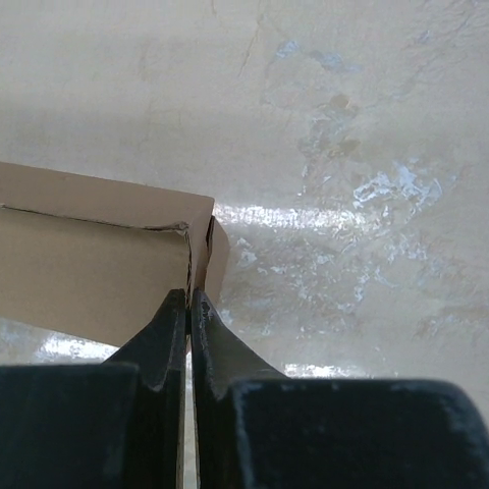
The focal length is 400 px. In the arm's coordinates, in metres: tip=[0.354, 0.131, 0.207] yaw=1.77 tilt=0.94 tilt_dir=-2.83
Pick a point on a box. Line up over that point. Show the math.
Box: pixel (31, 246)
Going straight down, the gripper lands at: (225, 283)
Gap right in the image ~ -0.064 m
Gap up in the image ~ 0.020 m
Image right, in the arm's axes = (cos(yaw), sin(yaw)) = (cos(1.77), sin(1.77)) = (-0.198, 0.980)
Image up, in the arm's axes = (-sin(yaw), cos(yaw)) = (-0.980, -0.198)
Move = gap right * image right + gap up * image up = -0.064 * (-0.198, 0.980) + 0.020 * (-0.980, -0.198) = (-0.007, -0.067) m
Goal = tip + move = (0.354, 0.131) + (-0.007, -0.067) = (0.347, 0.064) m
Distance to move = sqrt((-0.007)**2 + (-0.067)**2) = 0.067 m
Already lined up (within 0.02 m)? 0.067 >= 0.02, so no
